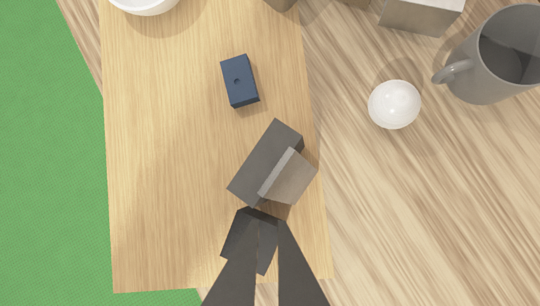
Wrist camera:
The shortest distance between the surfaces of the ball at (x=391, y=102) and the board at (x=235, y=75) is 13.6 centimeters.
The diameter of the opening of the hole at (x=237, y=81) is 0.9 centimeters.
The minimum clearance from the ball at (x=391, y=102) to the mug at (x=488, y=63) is 2.0 centimeters.
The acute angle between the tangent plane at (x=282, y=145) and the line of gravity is 90 deg.
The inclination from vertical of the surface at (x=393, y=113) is 53 deg.
